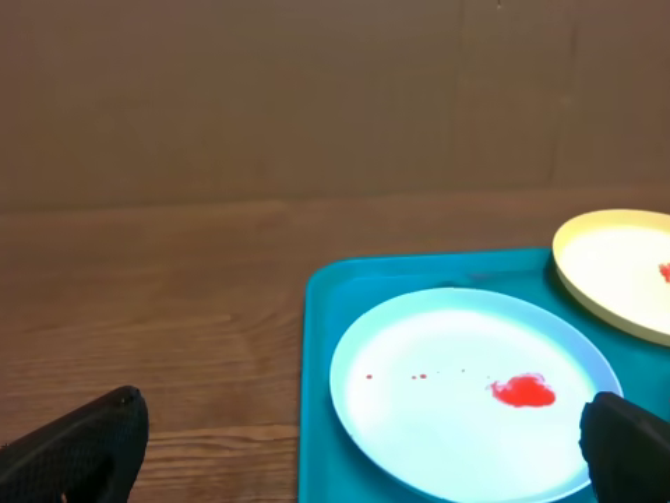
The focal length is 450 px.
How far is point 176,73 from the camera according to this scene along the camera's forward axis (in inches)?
21.77

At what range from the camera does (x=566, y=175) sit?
0.616m

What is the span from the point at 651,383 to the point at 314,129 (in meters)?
0.451

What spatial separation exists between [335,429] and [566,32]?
53.0 cm

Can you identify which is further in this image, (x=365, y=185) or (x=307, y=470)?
(x=365, y=185)

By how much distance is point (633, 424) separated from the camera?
0.076 meters

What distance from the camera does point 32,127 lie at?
584 millimetres

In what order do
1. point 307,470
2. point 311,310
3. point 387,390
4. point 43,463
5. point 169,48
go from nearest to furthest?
point 43,463 < point 307,470 < point 387,390 < point 311,310 < point 169,48

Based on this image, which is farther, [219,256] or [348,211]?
[348,211]

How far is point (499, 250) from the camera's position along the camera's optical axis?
44.5cm

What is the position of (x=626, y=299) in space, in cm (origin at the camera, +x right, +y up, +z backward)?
(25.0, -4.1, -37.0)

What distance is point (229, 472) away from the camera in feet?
0.888

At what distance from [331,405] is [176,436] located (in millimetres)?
100

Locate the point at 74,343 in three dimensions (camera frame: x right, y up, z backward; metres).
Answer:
(-0.212, -0.075, -0.383)

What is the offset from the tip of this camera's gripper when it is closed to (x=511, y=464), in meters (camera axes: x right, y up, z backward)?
(0.097, -0.089, -0.159)

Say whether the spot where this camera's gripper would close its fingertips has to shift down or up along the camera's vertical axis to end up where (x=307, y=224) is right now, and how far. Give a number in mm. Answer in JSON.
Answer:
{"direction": "up", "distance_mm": 67}

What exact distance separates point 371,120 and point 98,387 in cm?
42.1

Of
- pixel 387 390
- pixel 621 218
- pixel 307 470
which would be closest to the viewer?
pixel 307 470

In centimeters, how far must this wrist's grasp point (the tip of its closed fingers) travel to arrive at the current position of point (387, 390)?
22.4

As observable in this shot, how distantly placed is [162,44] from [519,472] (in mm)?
557

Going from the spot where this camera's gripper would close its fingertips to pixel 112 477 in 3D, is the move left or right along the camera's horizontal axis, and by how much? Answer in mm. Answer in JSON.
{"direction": "left", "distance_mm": 47}

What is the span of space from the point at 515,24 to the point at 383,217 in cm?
27.9

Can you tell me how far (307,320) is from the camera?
0.368m

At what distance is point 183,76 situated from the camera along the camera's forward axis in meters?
0.555

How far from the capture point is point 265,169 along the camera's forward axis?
610mm

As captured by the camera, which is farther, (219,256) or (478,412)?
(219,256)

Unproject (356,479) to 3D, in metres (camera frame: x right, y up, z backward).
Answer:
(0.013, -0.131, -0.259)
